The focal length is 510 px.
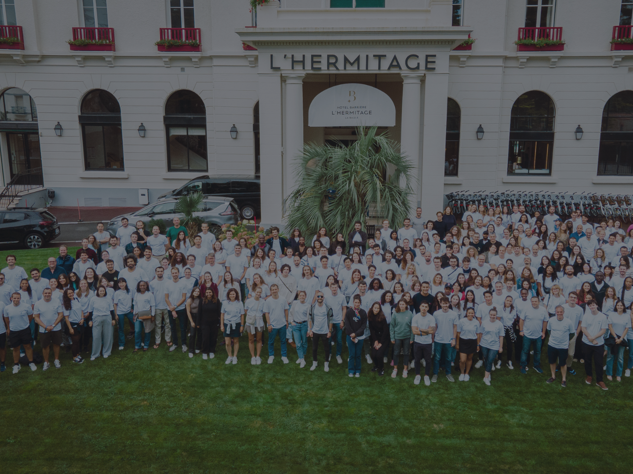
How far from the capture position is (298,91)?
1659 cm

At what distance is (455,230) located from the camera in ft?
42.9

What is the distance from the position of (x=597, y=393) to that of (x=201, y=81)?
21840 mm

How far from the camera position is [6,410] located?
28.9ft

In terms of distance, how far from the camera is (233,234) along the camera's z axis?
15.4m

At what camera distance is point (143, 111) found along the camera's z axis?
25.3 meters

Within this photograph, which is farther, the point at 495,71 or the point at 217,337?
the point at 495,71

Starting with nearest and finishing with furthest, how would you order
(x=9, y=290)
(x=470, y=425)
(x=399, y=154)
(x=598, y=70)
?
(x=470, y=425) < (x=9, y=290) < (x=399, y=154) < (x=598, y=70)

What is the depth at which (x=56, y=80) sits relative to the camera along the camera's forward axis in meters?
25.2

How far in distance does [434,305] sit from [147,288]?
574 centimetres

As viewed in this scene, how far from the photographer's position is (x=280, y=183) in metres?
17.0

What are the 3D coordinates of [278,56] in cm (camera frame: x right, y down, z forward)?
(-119, -580, 1629)

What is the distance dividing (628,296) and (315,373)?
6.35 m

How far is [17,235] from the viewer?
18.1m

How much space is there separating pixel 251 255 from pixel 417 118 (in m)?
7.35

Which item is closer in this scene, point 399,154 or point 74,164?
point 399,154

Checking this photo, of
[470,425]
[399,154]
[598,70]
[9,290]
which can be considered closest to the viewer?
[470,425]

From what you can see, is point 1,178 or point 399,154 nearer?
point 399,154

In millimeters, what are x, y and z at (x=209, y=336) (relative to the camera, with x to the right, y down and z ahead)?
(-2176, 2033, 10392)

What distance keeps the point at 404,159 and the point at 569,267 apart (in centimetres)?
593

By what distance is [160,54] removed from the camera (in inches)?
964

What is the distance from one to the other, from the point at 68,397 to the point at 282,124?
35.4ft

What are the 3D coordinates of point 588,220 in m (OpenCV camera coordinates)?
(12.42, -0.75, 22.53)
